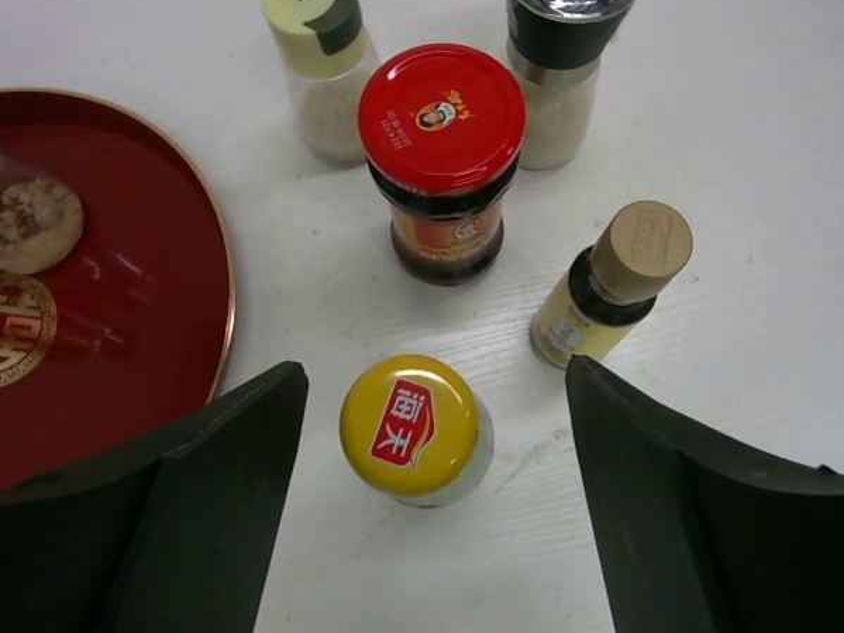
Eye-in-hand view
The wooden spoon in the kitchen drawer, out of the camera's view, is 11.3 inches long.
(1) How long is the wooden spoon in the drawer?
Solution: The wooden spoon in the drawer is 11.3 inches long.
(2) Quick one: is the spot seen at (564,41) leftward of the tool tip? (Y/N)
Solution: N.
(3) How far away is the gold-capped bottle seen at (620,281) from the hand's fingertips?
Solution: ~3.0 inches.
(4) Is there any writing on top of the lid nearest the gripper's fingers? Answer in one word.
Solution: Yes
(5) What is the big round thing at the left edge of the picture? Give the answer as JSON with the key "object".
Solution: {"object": "plate"}
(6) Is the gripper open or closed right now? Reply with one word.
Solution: Open
